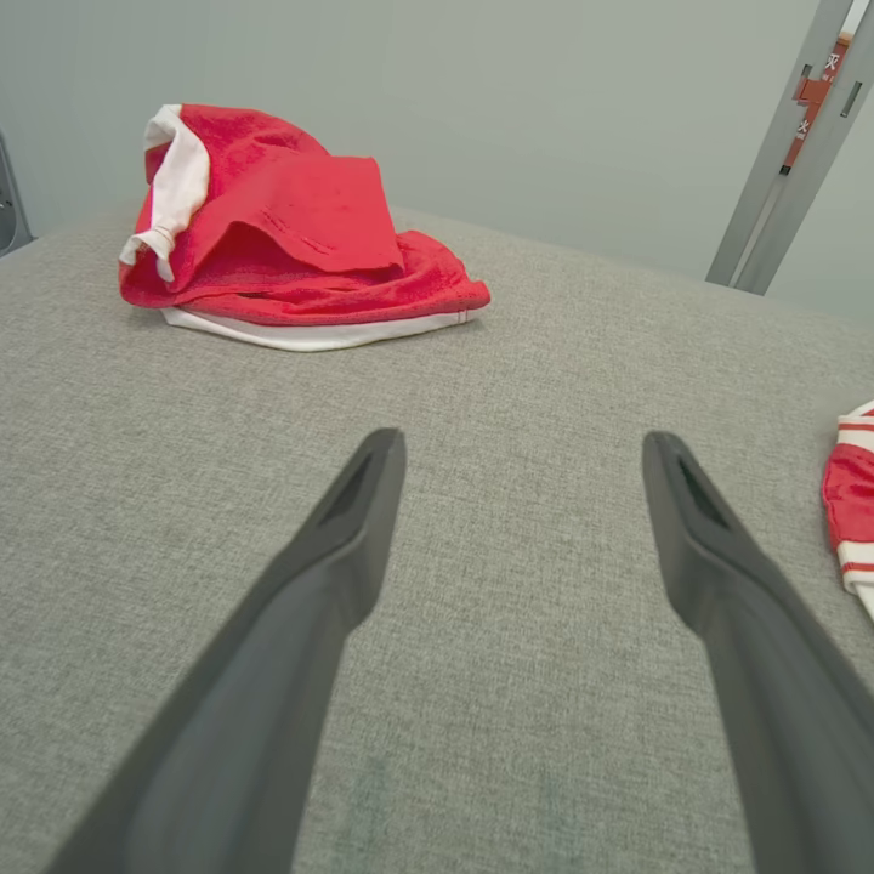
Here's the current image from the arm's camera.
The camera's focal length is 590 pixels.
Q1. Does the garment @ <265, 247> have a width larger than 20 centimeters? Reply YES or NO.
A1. NO.

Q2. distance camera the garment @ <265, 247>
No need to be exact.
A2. Approx. 28 centimeters.

